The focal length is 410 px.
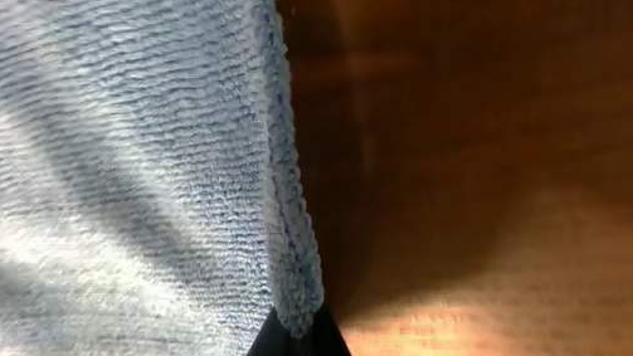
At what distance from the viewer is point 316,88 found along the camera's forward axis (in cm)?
7.6

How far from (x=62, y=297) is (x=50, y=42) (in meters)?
0.080

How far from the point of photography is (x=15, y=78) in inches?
3.78

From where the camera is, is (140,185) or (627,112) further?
(140,185)

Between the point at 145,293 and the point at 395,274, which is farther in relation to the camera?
the point at 145,293

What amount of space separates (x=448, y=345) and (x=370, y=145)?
0.049m

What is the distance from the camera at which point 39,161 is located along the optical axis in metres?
0.104

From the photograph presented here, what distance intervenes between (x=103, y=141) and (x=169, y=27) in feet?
0.112

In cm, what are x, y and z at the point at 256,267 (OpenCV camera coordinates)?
(-1.4, 2.1, 9.6)

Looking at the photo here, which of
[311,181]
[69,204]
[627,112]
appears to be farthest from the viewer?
[69,204]

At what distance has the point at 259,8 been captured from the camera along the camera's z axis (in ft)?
0.236

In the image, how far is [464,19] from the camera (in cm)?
6.5

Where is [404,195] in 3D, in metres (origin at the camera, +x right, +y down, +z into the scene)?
(0.017, 0.003, 0.079)

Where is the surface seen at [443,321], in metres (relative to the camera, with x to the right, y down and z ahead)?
(0.027, 0.031, 0.089)

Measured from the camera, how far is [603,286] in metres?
0.075

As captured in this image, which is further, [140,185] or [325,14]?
[140,185]

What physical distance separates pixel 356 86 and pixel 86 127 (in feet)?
0.220

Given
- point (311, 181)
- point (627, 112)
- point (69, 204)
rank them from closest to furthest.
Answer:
point (627, 112)
point (311, 181)
point (69, 204)

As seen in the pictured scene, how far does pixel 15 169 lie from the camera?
10.8cm

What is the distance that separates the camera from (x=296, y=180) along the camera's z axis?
0.082m

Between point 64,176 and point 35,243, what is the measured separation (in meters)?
0.031

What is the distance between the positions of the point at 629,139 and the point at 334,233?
53 millimetres

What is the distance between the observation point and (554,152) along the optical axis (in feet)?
0.225
